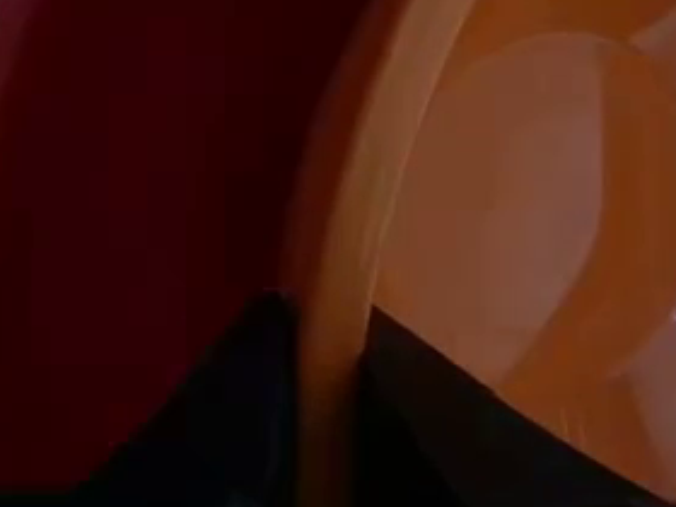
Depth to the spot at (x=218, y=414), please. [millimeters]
The depth is 69 millimeters.
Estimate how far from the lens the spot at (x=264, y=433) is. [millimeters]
Roughly 66 millimeters from the viewpoint.
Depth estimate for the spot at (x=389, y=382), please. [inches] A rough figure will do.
Roughly 3 inches from the viewpoint.
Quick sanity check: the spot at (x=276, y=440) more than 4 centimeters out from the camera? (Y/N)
Y
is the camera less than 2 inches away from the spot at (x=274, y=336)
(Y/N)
N
